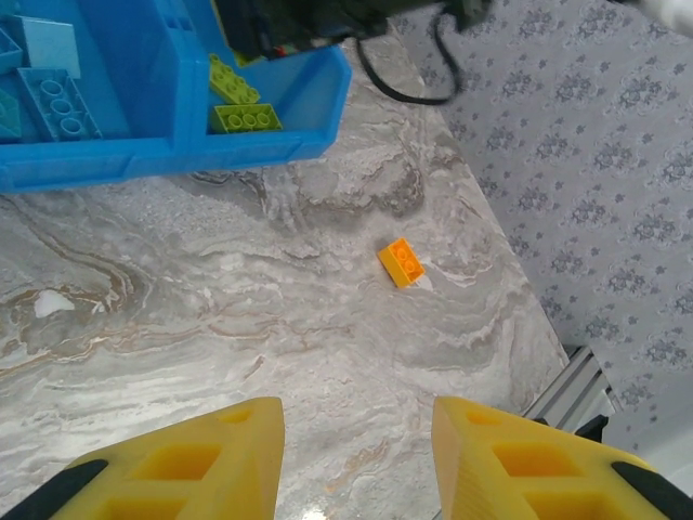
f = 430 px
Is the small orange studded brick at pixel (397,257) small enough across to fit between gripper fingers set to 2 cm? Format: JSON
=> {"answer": false}
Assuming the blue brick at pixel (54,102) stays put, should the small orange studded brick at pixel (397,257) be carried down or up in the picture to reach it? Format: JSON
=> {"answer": "up"}
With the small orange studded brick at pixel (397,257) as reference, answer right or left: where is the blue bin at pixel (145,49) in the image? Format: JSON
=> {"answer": "left"}
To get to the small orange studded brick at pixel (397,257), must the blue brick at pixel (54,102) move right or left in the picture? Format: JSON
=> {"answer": "right"}
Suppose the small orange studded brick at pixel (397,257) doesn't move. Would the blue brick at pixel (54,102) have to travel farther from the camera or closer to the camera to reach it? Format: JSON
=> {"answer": "farther"}
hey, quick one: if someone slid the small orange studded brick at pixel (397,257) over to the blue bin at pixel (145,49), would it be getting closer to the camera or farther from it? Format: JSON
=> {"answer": "closer"}
